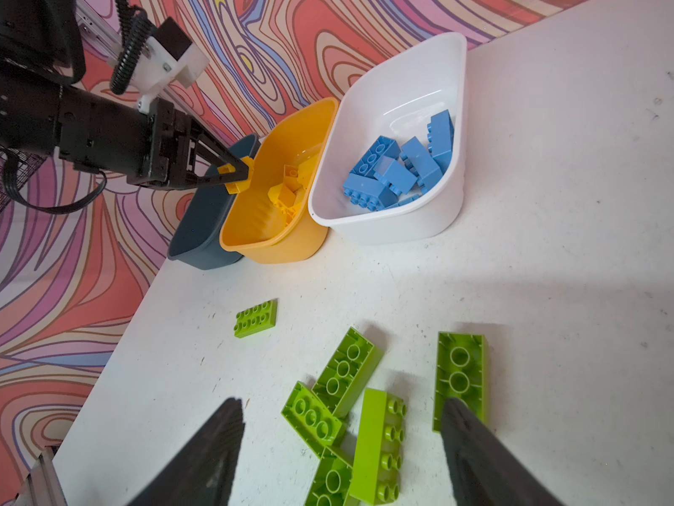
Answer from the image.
**How much extra distance from the camera does pixel [428, 79] have compared with pixel [659, 65], in m? Round it.**
0.13 m

**Compared with pixel [654, 44], is pixel [570, 261] farther from the camera? Reply YES or NO.**
NO

**How much distance separates the camera from pixel [389, 270], in m? Round it.**
0.30 m

**What's the depth of pixel [99, 162] in this frame, in m? Round it.**
0.24 m

**Tell me the distance from the viewpoint to pixel [627, 101]. Answer in m. Round it.**
0.24 m

**Find the distance between pixel [659, 65] and pixel [627, 101]. Answer in m. Round it.**
0.04 m

